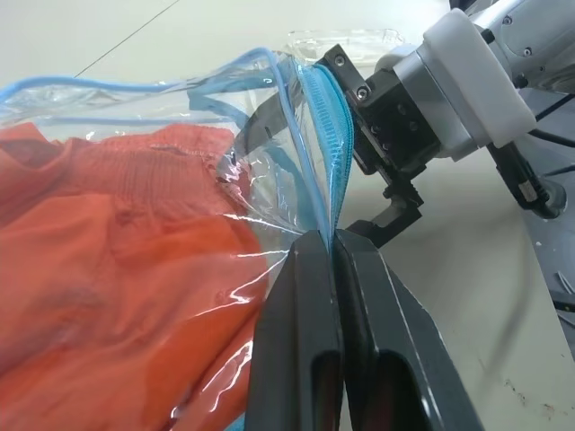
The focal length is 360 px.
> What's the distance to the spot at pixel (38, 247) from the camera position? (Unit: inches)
approximately 7.2 inches
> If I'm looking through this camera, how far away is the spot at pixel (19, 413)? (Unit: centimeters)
approximately 15.3 centimeters
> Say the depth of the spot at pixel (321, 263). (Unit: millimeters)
approximately 74 millimeters
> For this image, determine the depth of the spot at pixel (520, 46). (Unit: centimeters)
approximately 15.7 centimeters
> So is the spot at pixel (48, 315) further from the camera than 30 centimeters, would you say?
nope
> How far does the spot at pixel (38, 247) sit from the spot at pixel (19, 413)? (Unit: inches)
approximately 3.1 inches
